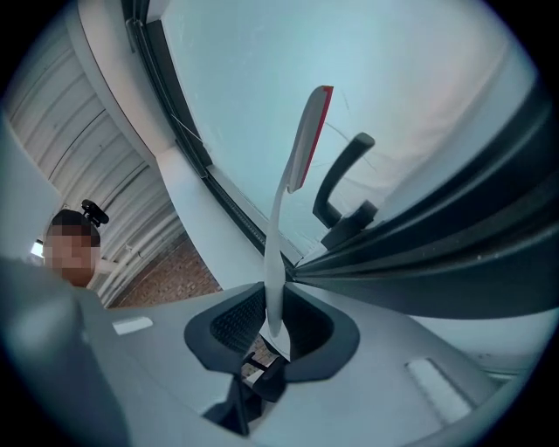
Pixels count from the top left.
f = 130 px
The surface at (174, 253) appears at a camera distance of 60in.
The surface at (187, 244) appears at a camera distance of 62in.
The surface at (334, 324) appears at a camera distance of 2in.
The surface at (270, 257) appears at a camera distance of 4in.
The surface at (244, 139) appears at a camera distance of 10in.
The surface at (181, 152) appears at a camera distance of 35in.
